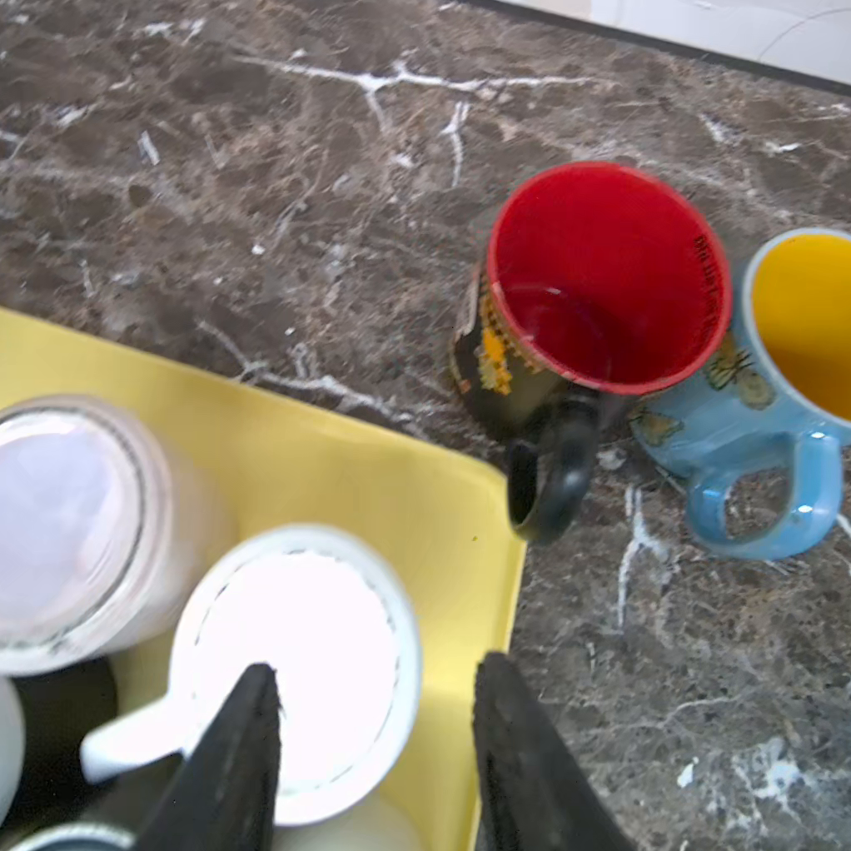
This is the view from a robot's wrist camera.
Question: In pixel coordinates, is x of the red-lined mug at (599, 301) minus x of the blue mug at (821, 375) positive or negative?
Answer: negative

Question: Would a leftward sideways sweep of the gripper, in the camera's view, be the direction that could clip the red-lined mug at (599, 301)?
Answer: no

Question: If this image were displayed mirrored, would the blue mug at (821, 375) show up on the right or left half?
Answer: left

